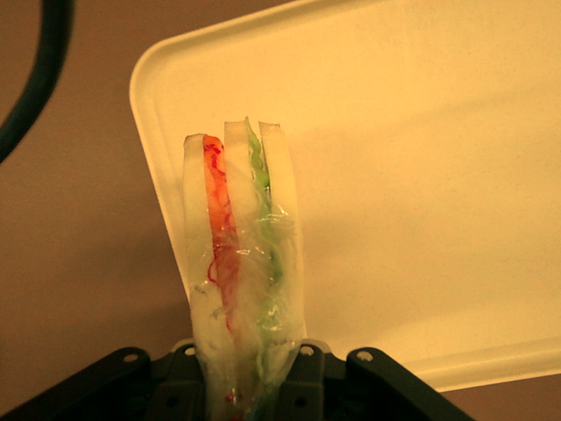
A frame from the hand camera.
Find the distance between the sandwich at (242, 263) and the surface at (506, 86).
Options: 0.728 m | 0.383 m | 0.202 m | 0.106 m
0.202 m
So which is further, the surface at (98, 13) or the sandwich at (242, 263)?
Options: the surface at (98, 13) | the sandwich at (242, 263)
the surface at (98, 13)
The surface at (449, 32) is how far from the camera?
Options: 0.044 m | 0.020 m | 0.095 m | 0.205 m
0.205 m
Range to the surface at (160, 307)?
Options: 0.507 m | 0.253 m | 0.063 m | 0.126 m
0.253 m
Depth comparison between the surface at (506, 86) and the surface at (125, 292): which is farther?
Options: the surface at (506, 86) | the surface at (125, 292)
the surface at (125, 292)
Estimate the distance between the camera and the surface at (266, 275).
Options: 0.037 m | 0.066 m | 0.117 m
0.117 m
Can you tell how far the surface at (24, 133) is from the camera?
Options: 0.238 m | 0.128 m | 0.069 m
0.238 m
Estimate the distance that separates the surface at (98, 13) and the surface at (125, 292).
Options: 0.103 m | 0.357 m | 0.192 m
0.192 m
